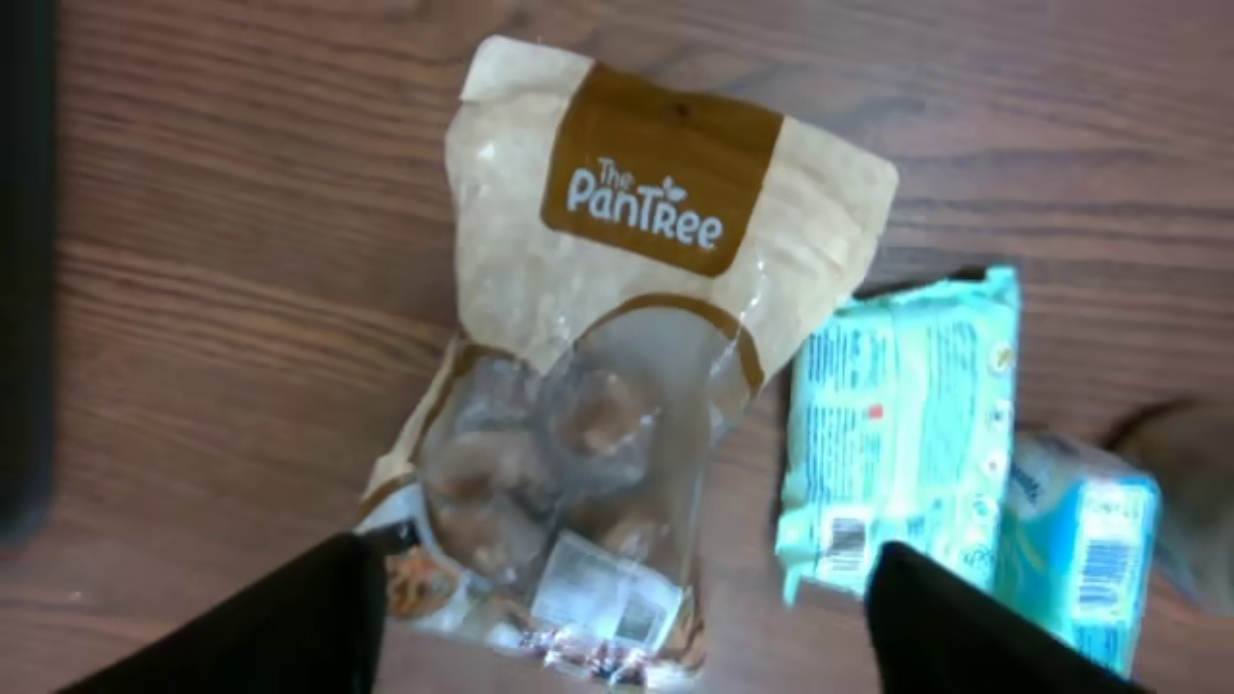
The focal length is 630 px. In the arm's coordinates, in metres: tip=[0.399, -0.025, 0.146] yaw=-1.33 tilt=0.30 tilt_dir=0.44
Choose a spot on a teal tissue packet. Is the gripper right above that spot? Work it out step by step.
Teal tissue packet: pixel (1082, 509)
Going straight down, the gripper lands at: (637, 395)
Gap right in the picture ≈ 0.138 m
Gap up in the picture ≈ -0.029 m
Picture right, in the arm's axes = (cos(yaw), sin(yaw)) = (cos(-1.33), sin(-1.33)) = (0.238, -0.971)
Picture up, in the arm's axes = (-sin(yaw), cos(yaw)) = (0.971, 0.238)
Move = gap right × picture right + gap up × picture up = 0.138 × (0.238, -0.971) + (-0.029) × (0.971, 0.238) = (0.005, -0.141) m
New position = tip + move = (0.399, -0.025) + (0.005, -0.141) = (0.404, -0.166) m
Length of the move = √(0.005² + (-0.141)²) = 0.141 m
Lined up (within 0.02 m)? 0.141 ≥ 0.02, so no
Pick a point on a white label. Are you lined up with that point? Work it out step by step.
White label: pixel (602, 594)
Going straight down, the gripper lands at: (637, 395)
Gap right in the picture ≈ -0.011 m
Gap up in the picture ≈ -0.074 m
Picture right, in the arm's axes = (cos(yaw), sin(yaw)) = (cos(-1.33), sin(-1.33)) = (0.238, -0.971)
Picture up, in the arm's axes = (-sin(yaw), cos(yaw)) = (0.971, 0.238)
Move = gap right × picture right + gap up × picture up = -0.011 × (0.238, -0.971) + (-0.074) × (0.971, 0.238) = (-0.074, -0.007) m
New position = tip + move = (0.399, -0.025) + (-0.074, -0.007) = (0.325, -0.032) m
Length of the move = √((-0.074)² + (-0.007)²) = 0.074 m
Lined up (within 0.02 m)? 0.074 ≥ 0.02, so no
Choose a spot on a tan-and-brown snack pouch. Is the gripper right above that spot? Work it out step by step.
Tan-and-brown snack pouch: pixel (670, 213)
Going straight down, the gripper lands at: (637, 395)
Gap right in the picture ≈ 0.009 m
Gap up in the picture ≈ 0.059 m
Picture right, in the arm's axes = (cos(yaw), sin(yaw)) = (cos(-1.33), sin(-1.33)) = (0.238, -0.971)
Picture up, in the arm's axes = (-sin(yaw), cos(yaw)) = (0.971, 0.238)
Move = gap right × picture right + gap up × picture up = 0.009 × (0.238, -0.971) + 0.059 × (0.971, 0.238) = (0.059, 0.005) m
New position = tip + move = (0.399, -0.025) + (0.059, 0.005) = (0.458, -0.020) m
Length of the move = √(0.059² + 0.005²) = 0.059 m
Lined up (within 0.02 m)? 0.059 ≥ 0.02, so no
